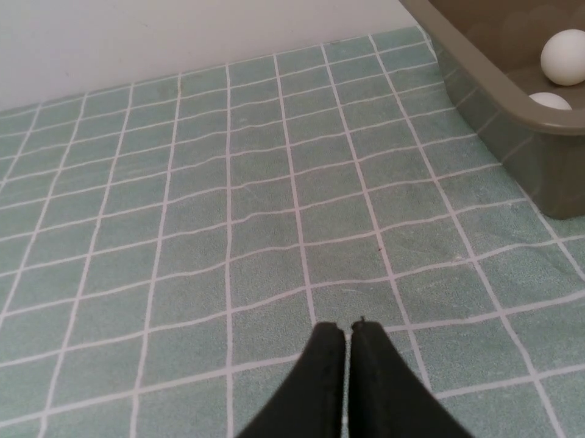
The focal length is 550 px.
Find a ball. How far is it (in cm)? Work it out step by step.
Pixel: (569, 53)
Edge pixels: (554, 34), (584, 80)
Apparent span = √((584 - 554)² + (80 - 34)²) = 55 px
Real span ≈ 4.0 cm
Distance from the camera = focal length × real span / apparent span = 550 × 4.0 / 55 = 40.0 cm
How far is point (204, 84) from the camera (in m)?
0.525
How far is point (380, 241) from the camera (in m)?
0.332
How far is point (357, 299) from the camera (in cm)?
30.1
